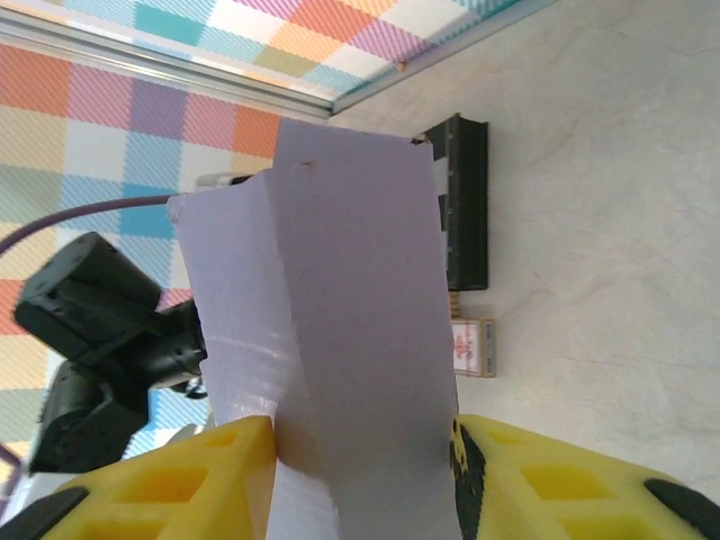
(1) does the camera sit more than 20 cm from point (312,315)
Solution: No.
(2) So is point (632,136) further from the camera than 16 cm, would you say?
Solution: Yes.
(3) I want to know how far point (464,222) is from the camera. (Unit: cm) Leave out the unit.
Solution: 44.4
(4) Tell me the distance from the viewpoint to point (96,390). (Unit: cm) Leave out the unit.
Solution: 30.7
